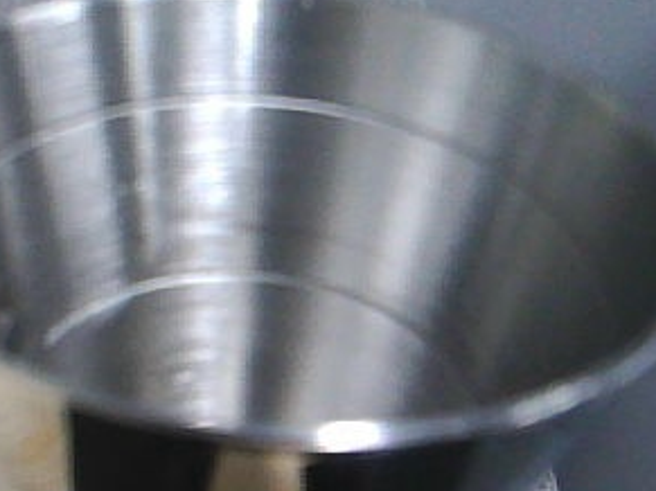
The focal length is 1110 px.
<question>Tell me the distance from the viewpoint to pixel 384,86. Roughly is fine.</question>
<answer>I'd say 12 centimeters.</answer>
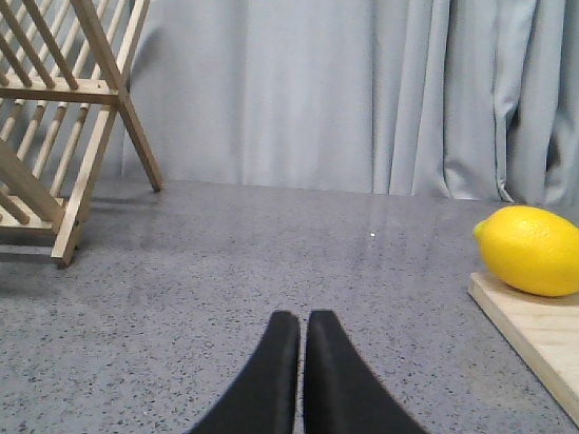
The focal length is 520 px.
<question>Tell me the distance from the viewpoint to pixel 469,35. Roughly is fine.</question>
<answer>I'd say 69 centimeters.</answer>
